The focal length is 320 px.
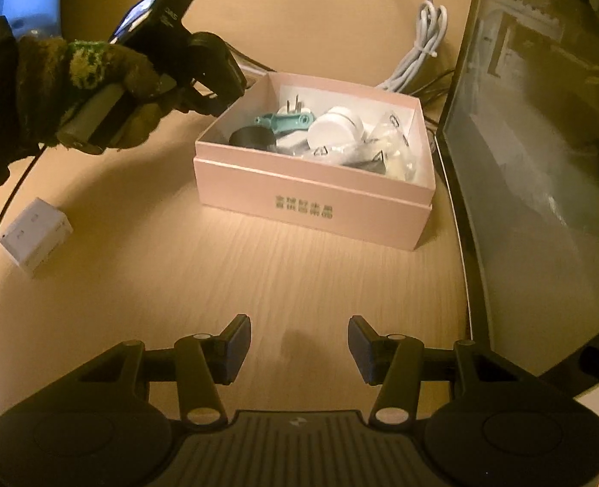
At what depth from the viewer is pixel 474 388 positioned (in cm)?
6.1

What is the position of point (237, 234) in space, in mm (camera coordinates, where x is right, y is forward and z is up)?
(-52, 267, 7)

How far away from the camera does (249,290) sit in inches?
9.09

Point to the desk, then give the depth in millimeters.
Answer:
[251,282], 237 millimeters

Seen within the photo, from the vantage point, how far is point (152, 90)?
23.4 cm

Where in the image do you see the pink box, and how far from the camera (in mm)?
(311, 201), 254 mm

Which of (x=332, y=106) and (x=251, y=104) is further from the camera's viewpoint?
(x=332, y=106)

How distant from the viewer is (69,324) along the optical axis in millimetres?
194

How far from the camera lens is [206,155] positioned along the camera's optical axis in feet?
0.82

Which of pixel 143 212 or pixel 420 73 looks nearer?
pixel 143 212

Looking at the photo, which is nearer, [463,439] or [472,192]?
[463,439]

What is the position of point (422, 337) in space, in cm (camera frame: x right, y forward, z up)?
(8.8, 21.2, -6.7)

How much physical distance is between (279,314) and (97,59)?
0.806ft

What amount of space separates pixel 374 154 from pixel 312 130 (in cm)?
8.6

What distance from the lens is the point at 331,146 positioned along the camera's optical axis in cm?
32.5

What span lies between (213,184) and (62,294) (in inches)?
6.39

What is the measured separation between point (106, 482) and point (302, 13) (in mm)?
485

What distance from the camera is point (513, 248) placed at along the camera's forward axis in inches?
6.69

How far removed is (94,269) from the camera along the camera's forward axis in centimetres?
23.0
